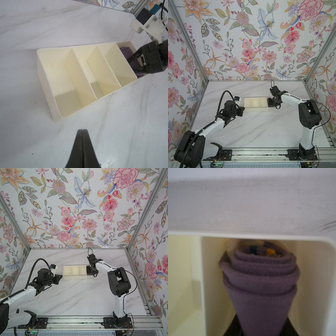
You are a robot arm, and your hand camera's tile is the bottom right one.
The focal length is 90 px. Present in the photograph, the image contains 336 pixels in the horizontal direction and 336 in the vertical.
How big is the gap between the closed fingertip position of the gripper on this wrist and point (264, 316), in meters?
0.044

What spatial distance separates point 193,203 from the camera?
0.130m

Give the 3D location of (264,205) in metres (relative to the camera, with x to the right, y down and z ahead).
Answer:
(0.015, -0.050, 0.107)

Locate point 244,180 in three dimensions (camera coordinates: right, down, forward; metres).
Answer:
(-0.008, -0.078, 0.108)

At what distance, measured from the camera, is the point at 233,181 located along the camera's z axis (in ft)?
0.365

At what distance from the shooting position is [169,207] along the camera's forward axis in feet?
0.459

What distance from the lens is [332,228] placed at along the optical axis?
93 millimetres

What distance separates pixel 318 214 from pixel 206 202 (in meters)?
0.136

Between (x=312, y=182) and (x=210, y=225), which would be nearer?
(x=312, y=182)

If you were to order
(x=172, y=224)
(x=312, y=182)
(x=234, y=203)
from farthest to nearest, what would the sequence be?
(x=172, y=224) > (x=234, y=203) > (x=312, y=182)

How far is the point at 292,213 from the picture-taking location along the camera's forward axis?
100 mm

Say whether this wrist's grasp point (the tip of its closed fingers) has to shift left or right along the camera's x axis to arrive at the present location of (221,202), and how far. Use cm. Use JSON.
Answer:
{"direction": "left", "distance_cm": 4.5}

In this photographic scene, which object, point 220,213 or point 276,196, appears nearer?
point 276,196

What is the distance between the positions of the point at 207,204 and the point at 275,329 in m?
0.141

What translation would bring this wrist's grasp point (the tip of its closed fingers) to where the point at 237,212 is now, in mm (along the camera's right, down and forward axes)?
(-26, -92, 21)

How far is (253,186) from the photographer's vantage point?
0.106 m

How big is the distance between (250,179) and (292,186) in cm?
4.9

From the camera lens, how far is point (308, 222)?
0.098m

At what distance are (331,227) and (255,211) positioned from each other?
0.086 metres

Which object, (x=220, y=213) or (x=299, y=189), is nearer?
(x=299, y=189)

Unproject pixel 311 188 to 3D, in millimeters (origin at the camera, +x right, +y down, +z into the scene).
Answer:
(64, -63, 91)

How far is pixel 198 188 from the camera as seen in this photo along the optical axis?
0.407ft

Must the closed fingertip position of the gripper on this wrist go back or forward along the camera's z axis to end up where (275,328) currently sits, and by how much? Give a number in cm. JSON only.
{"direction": "back", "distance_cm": 4.1}

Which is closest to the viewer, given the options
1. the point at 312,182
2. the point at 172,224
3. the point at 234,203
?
the point at 312,182

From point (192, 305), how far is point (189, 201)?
0.139 meters

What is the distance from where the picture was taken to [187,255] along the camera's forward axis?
138mm

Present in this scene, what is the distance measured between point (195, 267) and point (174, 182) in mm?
110
